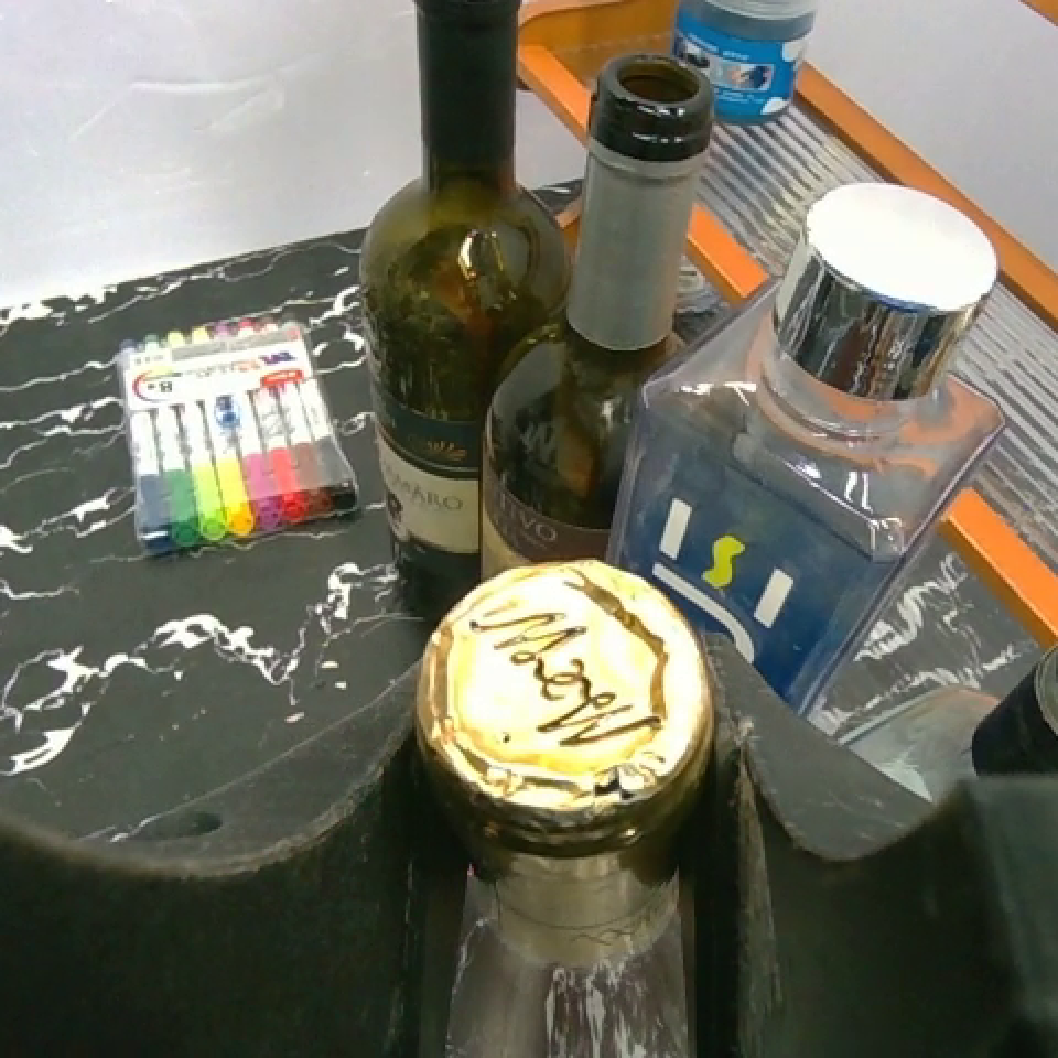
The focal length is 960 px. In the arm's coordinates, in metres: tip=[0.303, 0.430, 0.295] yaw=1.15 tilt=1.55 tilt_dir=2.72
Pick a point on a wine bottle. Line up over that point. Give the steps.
Wine bottle: pixel (567, 688)
Going straight down, the gripper lands at: (521, 1034)
Gap right in the picture ~ -0.005 m, after correcting for the viewing angle (in raw pixels, the point is right of the landing spot)
Gap up in the picture ~ -0.030 m, after correcting for the viewing angle (in raw pixels, the point is above the landing spot)
Picture right, in the arm's axes = (cos(yaw), sin(yaw)) = (cos(1.15), sin(1.15)) = (0.408, 0.913)
Picture up, in the arm's axes = (-sin(yaw), cos(yaw)) = (-0.913, 0.408)
Move = gap right * picture right + gap up * picture up = -0.005 * (0.408, 0.913) + (-0.030) * (-0.913, 0.408) = (0.025, -0.017) m
Goal = tip + move = (0.303, 0.430) + (0.025, -0.017) = (0.328, 0.413) m
Distance to move = sqrt(0.025**2 + (-0.017)**2) = 0.030 m
Lined up to begin with (within 0.02 m)? 0.030 >= 0.02, so no
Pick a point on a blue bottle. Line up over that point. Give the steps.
Blue bottle: pixel (812, 439)
Going straight down, the gripper lands at: (521, 1034)
Gap right in the picture ~ 0.039 m
Gap up in the picture ~ 0.043 m
Picture right, in the arm's axes = (cos(yaw), sin(yaw)) = (cos(1.15), sin(1.15)) = (0.408, 0.913)
Picture up, in the arm's axes = (-sin(yaw), cos(yaw)) = (-0.913, 0.408)
Move = gap right * picture right + gap up * picture up = 0.039 * (0.408, 0.913) + 0.043 * (-0.913, 0.408) = (-0.023, 0.053) m
Goal = tip + move = (0.303, 0.430) + (-0.023, 0.053) = (0.280, 0.483) m
Distance to move = sqrt((-0.023)**2 + 0.053**2) = 0.058 m
Lined up to begin with (within 0.02 m)? 0.058 >= 0.02, so no
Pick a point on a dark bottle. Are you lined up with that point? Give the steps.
Dark bottle: pixel (578, 369)
Going straight down, the gripper lands at: (521, 1034)
Gap right in the picture ~ -0.001 m
Gap up in the picture ~ 0.124 m
Picture right, in the arm's axes = (cos(yaw), sin(yaw)) = (cos(1.15), sin(1.15)) = (0.408, 0.913)
Picture up, in the arm's axes = (-sin(yaw), cos(yaw)) = (-0.913, 0.408)
Move = gap right * picture right + gap up * picture up = -0.001 * (0.408, 0.913) + 0.124 * (-0.913, 0.408) = (-0.114, 0.050) m
Goal = tip + move = (0.303, 0.430) + (-0.114, 0.050) = (0.189, 0.480) m
Distance to move = sqrt((-0.114)**2 + 0.050**2) = 0.124 m
Lined up (within 0.02 m)? 0.124 >= 0.02, so no
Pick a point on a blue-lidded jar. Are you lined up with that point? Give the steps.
Blue-lidded jar: pixel (761, 60)
Going straight down, the gripper lands at: (521, 1034)
Gap right in the picture ~ 0.077 m
Gap up in the picture ~ 0.363 m
Picture right, in the arm's axes = (cos(yaw), sin(yaw)) = (cos(1.15), sin(1.15)) = (0.408, 0.913)
Picture up, in the arm's axes = (-sin(yaw), cos(yaw)) = (-0.913, 0.408)
Move = gap right * picture right + gap up * picture up = 0.077 * (0.408, 0.913) + 0.363 * (-0.913, 0.408) = (-0.300, 0.218) m
Goal = tip + move = (0.303, 0.430) + (-0.300, 0.218) = (0.003, 0.648) m
Distance to move = sqrt((-0.300)**2 + 0.218**2) = 0.371 m
Lined up (within 0.02 m)? 0.371 >= 0.02, so no
